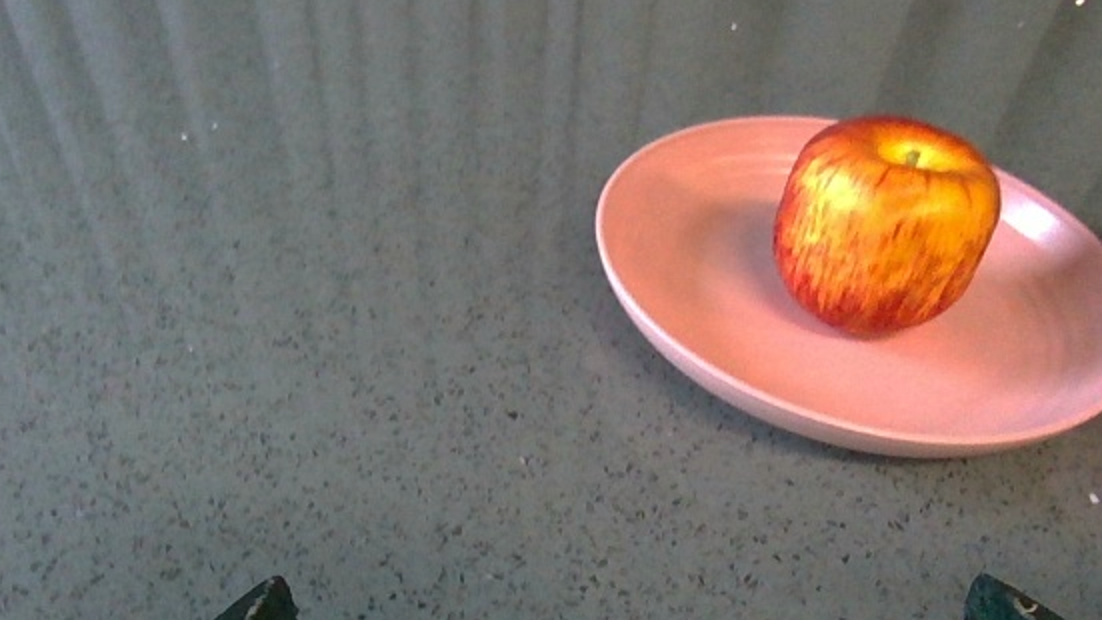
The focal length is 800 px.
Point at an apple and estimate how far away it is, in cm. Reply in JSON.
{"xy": [889, 209], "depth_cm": 24.7}
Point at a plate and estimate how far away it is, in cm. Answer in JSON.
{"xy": [1039, 347], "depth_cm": 28.7}
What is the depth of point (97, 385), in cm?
26.6
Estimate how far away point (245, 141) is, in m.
0.38
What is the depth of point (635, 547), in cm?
22.9
